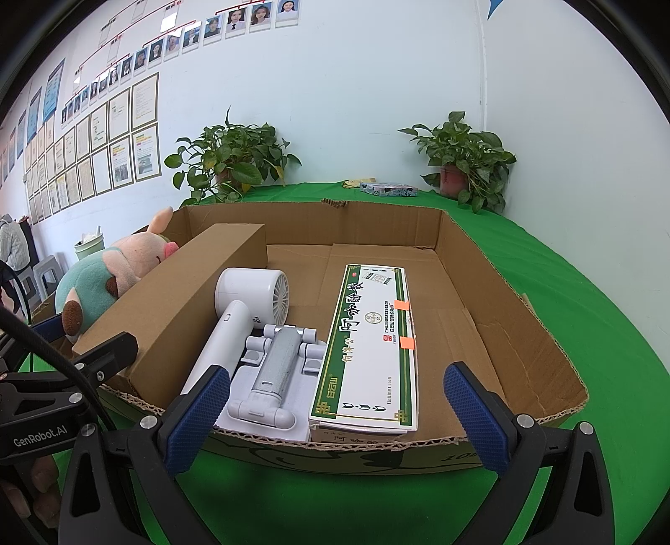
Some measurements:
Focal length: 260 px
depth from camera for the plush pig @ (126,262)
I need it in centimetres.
Seen from the camera, the plush pig @ (126,262) lies at a depth of 20 centimetres.
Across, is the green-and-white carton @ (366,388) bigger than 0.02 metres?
yes
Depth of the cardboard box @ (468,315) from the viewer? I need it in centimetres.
From the lens, the cardboard box @ (468,315) is about 26 centimetres away.
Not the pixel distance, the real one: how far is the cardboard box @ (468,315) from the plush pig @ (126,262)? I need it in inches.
The cardboard box @ (468,315) and the plush pig @ (126,262) are 14 inches apart.
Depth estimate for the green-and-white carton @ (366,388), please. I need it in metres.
Relative to the camera, the green-and-white carton @ (366,388) sits at a depth of 0.14 metres.
